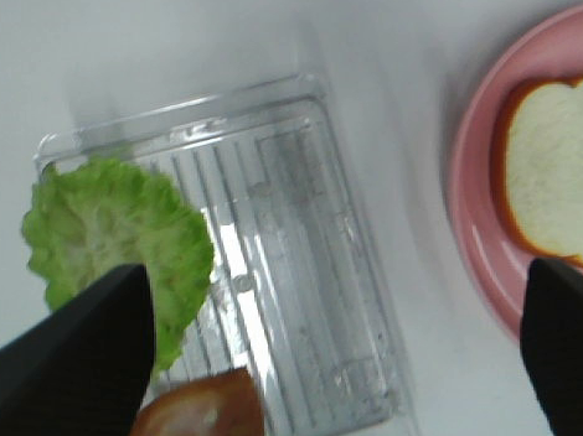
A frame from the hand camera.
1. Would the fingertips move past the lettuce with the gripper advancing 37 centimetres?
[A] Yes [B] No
[A]
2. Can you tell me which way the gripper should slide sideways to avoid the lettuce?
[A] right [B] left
[A]
